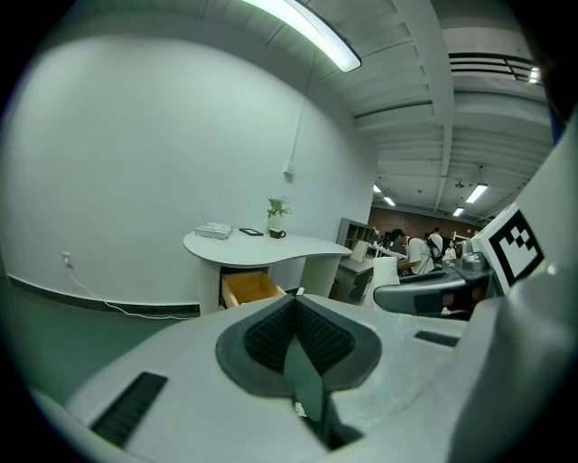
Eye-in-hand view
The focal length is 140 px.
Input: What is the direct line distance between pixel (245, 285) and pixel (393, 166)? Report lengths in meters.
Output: About 3.762 meters.
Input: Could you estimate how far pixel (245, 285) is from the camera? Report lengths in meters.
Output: About 0.652 meters.
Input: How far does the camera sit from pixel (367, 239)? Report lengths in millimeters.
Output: About 2319 millimeters.
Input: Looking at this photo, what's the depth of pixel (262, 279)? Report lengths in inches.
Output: About 27.2 inches.
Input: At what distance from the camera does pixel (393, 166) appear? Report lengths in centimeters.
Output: About 261.7 centimeters.
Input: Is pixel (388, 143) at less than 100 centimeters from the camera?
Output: No.
